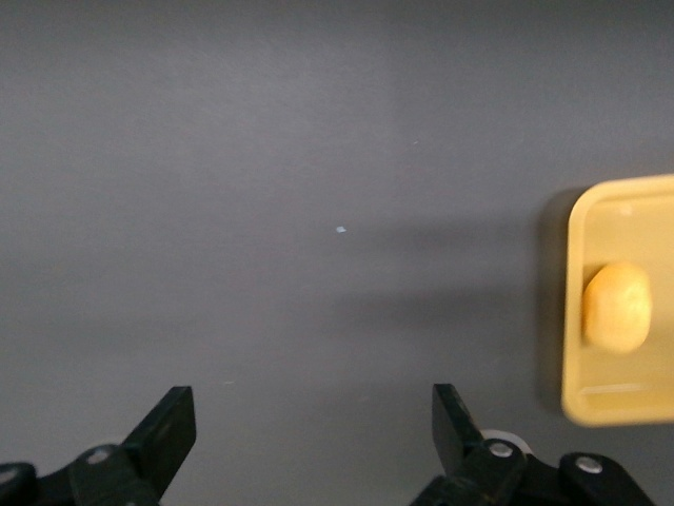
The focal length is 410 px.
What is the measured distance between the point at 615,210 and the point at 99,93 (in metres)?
0.531

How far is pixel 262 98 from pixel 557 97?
28.5cm

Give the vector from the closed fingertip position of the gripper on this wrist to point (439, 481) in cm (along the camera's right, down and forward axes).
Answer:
(3.2, -1.4, -7.7)

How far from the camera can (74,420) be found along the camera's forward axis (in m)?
0.493

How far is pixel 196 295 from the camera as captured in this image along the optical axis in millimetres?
450

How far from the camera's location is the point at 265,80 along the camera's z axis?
0.394m

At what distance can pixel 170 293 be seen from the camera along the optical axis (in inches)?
17.71

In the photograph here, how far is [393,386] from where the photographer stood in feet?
1.536

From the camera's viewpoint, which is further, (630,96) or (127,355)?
(127,355)

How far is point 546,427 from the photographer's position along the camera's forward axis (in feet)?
1.557

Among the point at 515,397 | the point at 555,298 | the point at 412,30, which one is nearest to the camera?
the point at 412,30

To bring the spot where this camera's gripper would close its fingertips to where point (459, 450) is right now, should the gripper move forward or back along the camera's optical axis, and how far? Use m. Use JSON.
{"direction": "back", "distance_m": 0.049}

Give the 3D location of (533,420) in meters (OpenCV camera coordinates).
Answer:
(0.225, 0.190, 0.473)

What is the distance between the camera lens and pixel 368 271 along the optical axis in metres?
0.437

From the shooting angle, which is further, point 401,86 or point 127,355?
point 127,355

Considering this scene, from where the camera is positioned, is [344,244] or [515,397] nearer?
[344,244]

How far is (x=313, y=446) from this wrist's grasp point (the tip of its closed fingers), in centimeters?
36.7

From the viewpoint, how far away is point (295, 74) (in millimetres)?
392

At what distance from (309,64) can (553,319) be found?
1.209 ft

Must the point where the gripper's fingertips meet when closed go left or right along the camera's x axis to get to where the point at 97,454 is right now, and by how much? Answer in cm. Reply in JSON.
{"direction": "left", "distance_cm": 5.2}

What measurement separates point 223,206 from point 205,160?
0.159 feet

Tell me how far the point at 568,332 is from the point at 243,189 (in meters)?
0.368

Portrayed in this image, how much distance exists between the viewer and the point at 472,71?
15.22 inches

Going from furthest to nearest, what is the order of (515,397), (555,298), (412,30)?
(515,397) > (555,298) > (412,30)

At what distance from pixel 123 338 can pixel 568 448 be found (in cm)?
53.6

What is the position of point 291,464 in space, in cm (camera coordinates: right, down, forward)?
(-6.0, 25.3, 49.8)

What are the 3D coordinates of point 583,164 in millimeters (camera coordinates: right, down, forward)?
(243, -92, 403)
